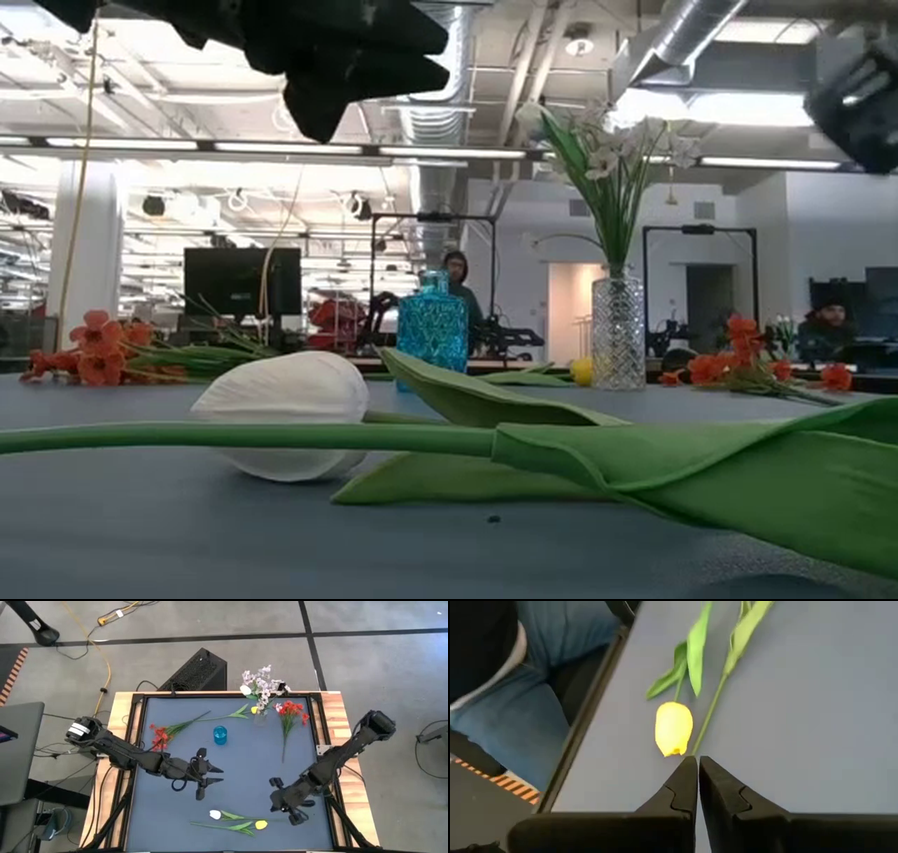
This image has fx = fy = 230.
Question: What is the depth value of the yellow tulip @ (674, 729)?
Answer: Around 0.189 m.

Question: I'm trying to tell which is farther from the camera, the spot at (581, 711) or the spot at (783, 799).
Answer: The spot at (581, 711).

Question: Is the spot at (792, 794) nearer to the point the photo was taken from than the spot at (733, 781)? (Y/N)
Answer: N.

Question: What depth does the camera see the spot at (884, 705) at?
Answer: Around 0.185 m.

